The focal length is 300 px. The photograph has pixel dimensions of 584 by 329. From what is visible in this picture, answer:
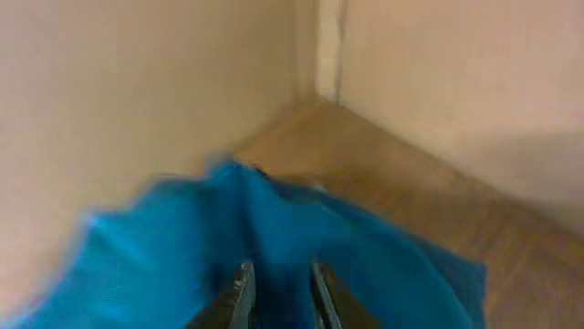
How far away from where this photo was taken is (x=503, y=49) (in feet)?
0.705

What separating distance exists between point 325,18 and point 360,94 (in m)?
0.092

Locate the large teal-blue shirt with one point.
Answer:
(273, 228)

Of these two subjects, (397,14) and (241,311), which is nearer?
(241,311)

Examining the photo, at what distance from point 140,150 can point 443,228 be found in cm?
28.1

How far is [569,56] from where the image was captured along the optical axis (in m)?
0.191

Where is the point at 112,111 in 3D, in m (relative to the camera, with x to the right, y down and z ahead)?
(-0.140, -0.041, 0.232)

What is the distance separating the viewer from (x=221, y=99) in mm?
298

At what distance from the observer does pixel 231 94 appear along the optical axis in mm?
305

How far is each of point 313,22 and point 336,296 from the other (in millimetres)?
319

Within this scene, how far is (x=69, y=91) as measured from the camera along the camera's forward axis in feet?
0.670

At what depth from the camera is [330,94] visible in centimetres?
38.2

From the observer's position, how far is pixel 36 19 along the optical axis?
0.174m

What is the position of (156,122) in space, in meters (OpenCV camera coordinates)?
(-0.118, -0.036, 0.263)

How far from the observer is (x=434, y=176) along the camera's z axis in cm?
29.7

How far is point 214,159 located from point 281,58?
13.4 cm

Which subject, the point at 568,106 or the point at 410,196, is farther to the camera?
the point at 410,196
